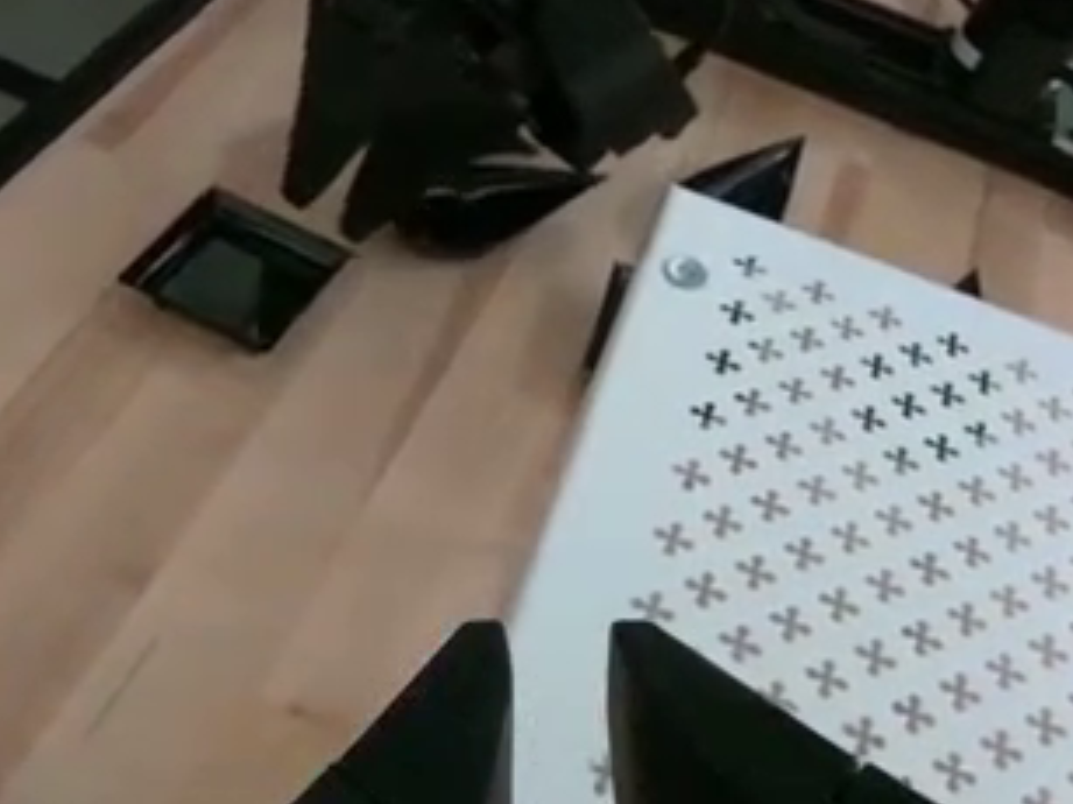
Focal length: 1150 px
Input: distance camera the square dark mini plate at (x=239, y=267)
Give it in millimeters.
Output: 423
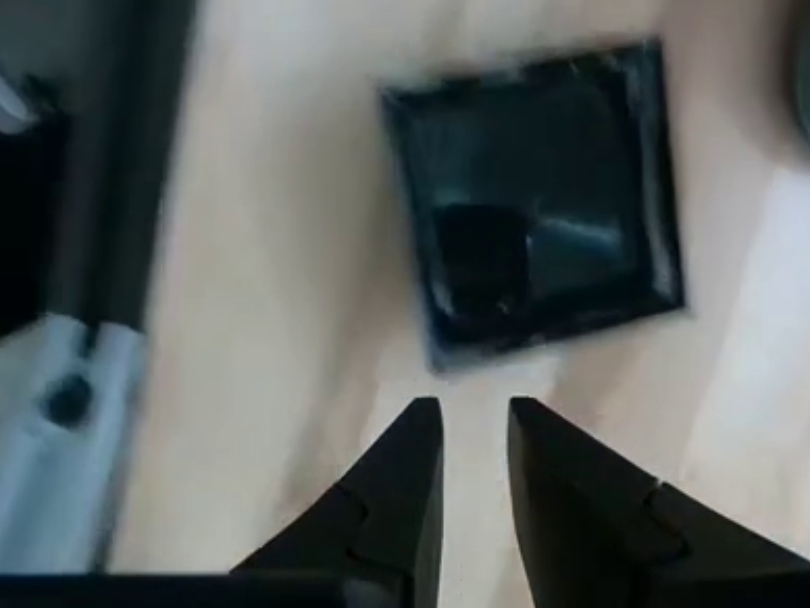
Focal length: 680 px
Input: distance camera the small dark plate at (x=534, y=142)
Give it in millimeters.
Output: 144
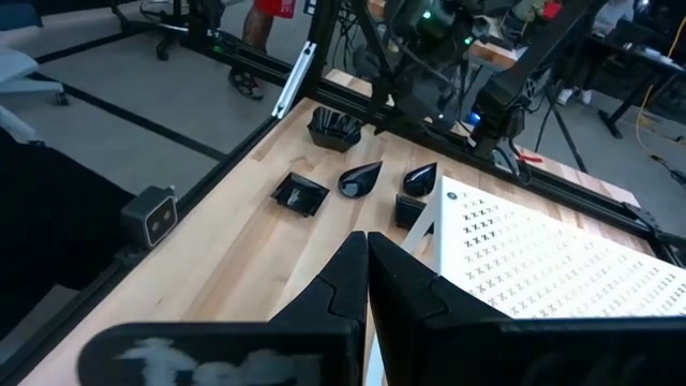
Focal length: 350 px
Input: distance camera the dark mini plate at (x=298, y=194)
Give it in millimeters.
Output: 464
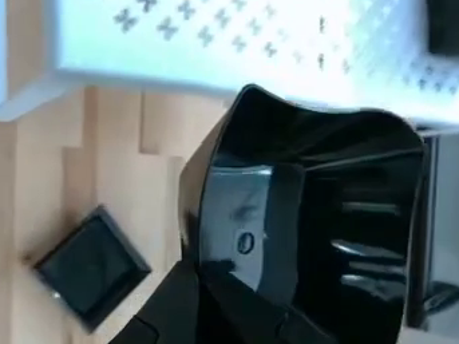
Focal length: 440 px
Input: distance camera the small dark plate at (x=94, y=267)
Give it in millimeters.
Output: 298
